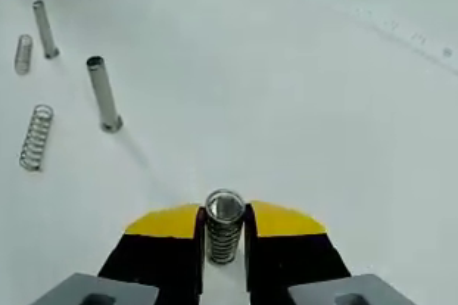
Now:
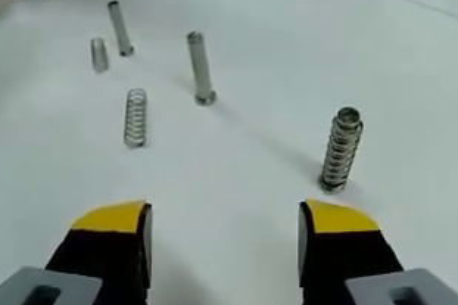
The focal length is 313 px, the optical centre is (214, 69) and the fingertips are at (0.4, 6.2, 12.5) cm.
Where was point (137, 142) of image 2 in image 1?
[33, 165]
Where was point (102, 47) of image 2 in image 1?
[29, 46]
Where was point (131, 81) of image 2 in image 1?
[46, 91]
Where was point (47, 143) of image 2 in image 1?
out of view
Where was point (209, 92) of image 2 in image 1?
[115, 118]
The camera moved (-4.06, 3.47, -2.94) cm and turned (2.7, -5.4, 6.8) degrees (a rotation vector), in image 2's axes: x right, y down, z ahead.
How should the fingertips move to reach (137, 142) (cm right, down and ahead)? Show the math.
In image 1: (33, 165)
Lens distortion: too large to triangulate
Estimated depth ≈ 21.4 cm
Right of the camera ≈ -5.5 cm
Down from the camera ≈ 5.2 cm
From the fingertips = (right, down, depth) − fingertips = (-5.5, 5.2, 21.4) − (0.4, 6.2, 12.5) = (-5.9, -1.0, 8.9) cm
Would the fingertips close on that exact spot? no
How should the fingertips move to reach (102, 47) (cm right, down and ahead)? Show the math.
In image 1: (29, 46)
Lens distortion: too large to triangulate
Estimated depth ≈ 32.2 cm
Right of the camera ≈ -12.1 cm
Down from the camera ≈ -2.3 cm
From the fingertips = (right, down, depth) − fingertips = (-12.1, -2.3, 32.2) − (0.4, 6.2, 12.5) = (-12.5, -8.5, 19.7) cm
Would the fingertips close on that exact spot? no
